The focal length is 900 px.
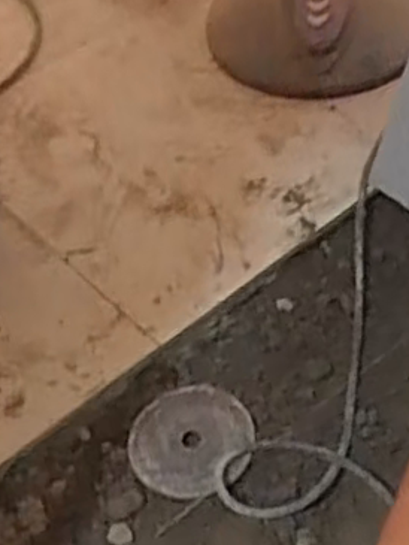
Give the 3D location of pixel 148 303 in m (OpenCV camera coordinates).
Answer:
(-0.048, 0.028, 0.781)

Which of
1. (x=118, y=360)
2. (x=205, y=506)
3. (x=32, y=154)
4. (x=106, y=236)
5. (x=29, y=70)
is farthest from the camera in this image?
(x=29, y=70)

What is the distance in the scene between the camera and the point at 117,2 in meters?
1.09

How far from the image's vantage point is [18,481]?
72.2cm

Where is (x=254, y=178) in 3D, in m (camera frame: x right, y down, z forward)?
(0.047, -0.088, 0.848)

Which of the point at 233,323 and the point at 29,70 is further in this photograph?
the point at 29,70

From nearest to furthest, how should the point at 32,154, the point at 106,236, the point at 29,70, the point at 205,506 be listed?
the point at 205,506 < the point at 106,236 < the point at 32,154 < the point at 29,70

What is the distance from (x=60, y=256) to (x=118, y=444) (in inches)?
7.58

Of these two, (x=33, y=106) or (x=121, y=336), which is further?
(x=33, y=106)

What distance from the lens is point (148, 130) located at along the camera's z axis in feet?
3.03

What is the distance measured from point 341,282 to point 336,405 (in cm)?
13.2

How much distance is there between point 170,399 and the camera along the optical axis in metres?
0.74

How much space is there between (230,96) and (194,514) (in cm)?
45.3

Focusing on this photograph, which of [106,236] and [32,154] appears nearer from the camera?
[106,236]

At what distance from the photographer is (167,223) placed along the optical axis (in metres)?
0.84

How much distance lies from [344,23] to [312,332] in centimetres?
34.2

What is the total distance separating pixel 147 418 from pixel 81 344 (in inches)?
3.44

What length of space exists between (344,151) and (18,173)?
323 mm

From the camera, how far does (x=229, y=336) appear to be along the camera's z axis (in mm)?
778

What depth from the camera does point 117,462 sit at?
28.95 inches

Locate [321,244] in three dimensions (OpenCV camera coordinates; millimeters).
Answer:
(107, -26, 815)

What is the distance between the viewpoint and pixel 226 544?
64.7 cm

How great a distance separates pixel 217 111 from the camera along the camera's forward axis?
0.93 metres
